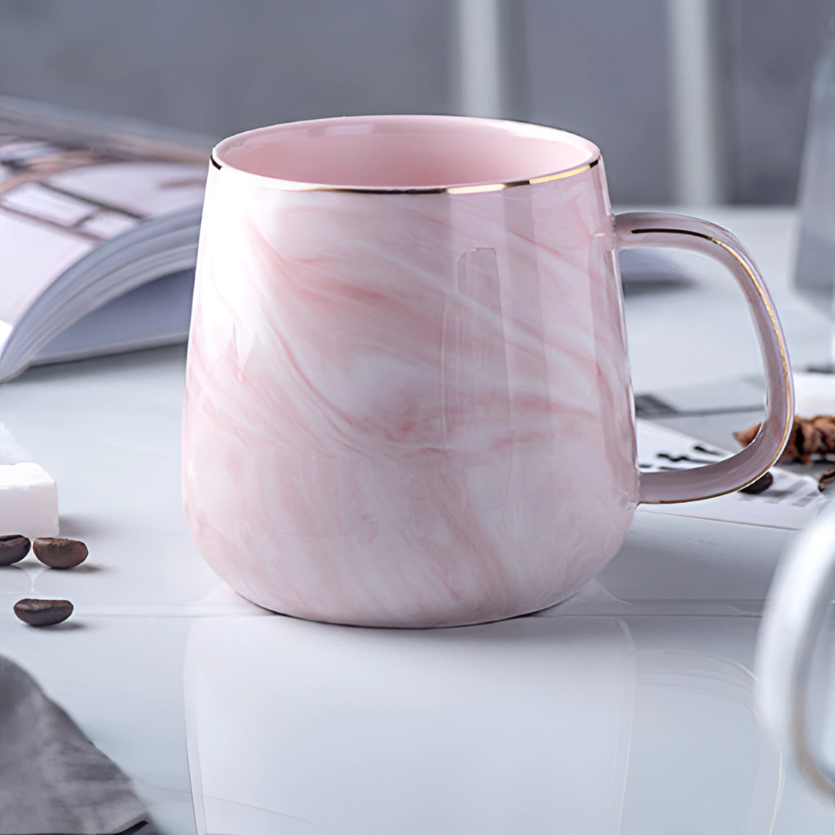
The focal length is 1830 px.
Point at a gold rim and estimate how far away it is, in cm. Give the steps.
Location: (423, 189)
Endpoints: (213, 165), (597, 162)
Span in pixels = √((597 - 213)² + (165 - 162)²) = 384 px
True span ≈ 7.3 cm
Distance from the camera = focal length · true span / span in pixels = 1830 · 7.3 / 384 = 34.8 cm
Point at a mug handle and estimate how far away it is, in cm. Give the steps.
Location: (767, 341)
Endpoints: (697, 218), (740, 487)
Span in pixels = √((740 - 697)² + (487 - 218)²) = 272 px
True span ≈ 5.6 cm
Distance from the camera = focal length · true span / span in pixels = 1830 · 5.6 / 272 = 37.7 cm
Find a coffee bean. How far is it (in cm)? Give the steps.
Location: (43, 611)
Endpoints: (14, 611), (72, 612)
Span in pixels = √((72 - 14)² + (612 - 611)²) = 58 px
True span ≈ 1.2 cm
Distance from the camera = focal length · true span / span in pixels = 1830 · 1.2 / 58 = 37.9 cm
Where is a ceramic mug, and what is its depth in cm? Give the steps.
Location: (425, 370)
Endpoints: (187, 408), (775, 316)
Span in pixels = √((775 - 187)² + (408 - 316)²) = 595 px
True span ≈ 11.7 cm
Distance from the camera = focal length · true span / span in pixels = 1830 · 11.7 / 595 = 36.0 cm
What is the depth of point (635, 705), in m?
0.36
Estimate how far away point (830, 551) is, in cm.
25.6
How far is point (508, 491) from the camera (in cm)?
35.7
